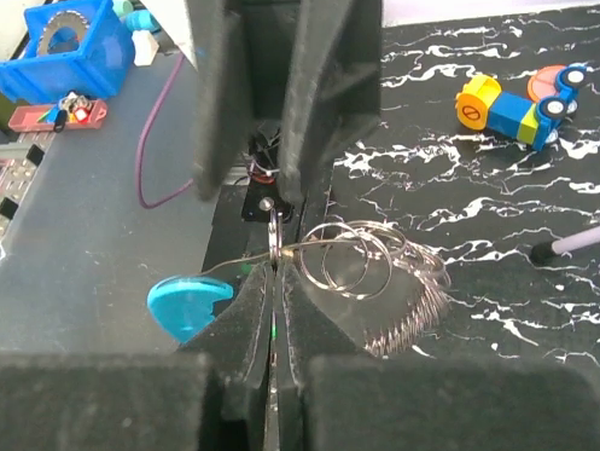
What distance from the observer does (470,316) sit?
0.499 m

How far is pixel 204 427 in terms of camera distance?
0.125 feet

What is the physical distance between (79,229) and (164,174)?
0.514ft

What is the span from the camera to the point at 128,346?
59.3 cm

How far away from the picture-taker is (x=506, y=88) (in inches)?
24.30

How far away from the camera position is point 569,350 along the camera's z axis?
1.513 feet

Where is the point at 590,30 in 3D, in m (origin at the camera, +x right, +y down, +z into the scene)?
(0.381, -0.255, 0.623)

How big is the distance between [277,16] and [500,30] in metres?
0.590

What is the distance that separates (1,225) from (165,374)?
879 millimetres

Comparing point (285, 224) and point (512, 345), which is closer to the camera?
point (512, 345)

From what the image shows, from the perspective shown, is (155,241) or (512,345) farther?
(155,241)

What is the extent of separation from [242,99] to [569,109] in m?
0.520

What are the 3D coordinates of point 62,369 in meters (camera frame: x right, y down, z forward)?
(-0.017, 0.010, 0.033)

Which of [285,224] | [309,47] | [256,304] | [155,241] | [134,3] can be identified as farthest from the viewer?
[134,3]

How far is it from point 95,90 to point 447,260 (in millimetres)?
664

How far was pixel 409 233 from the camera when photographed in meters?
0.561

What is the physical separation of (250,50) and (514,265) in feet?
1.368

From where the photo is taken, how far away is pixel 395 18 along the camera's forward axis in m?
0.733

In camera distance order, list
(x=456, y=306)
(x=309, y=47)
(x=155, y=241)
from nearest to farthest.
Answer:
1. (x=309, y=47)
2. (x=456, y=306)
3. (x=155, y=241)

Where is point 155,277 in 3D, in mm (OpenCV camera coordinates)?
(-195, 70, 630)

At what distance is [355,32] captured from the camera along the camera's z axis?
185 millimetres

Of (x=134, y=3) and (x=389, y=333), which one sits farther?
(x=134, y=3)

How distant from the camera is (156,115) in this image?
0.785 meters
